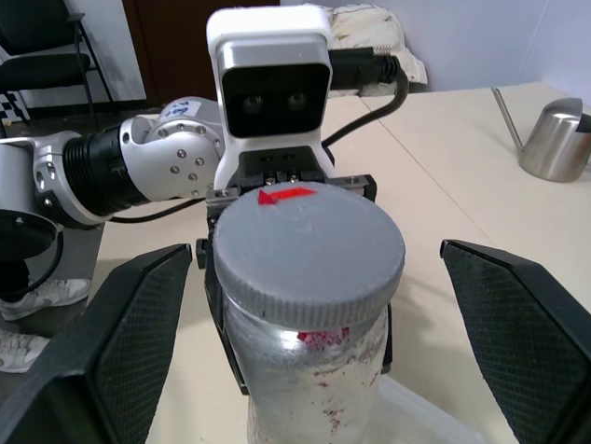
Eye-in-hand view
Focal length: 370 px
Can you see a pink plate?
No
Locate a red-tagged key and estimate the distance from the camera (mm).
No red-tagged key visible
